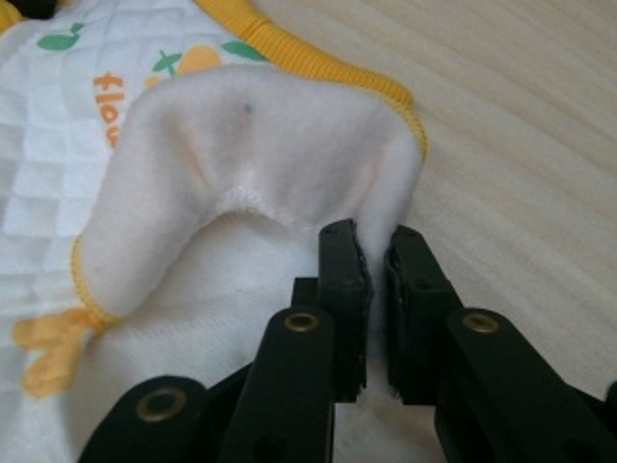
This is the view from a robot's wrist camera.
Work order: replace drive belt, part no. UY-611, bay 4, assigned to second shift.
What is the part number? UY-611
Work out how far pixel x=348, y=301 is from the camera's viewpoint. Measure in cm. Roughly 7.3 cm.
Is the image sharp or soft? Somewhat soft and grainy
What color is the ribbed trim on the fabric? Yellow-orange
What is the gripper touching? Its jaws are closed around part of a white piece of fabric.
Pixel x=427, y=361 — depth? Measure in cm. Roughly 7.3 cm.
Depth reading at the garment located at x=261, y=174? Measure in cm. Roughly 8.8 cm.
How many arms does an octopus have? Eight
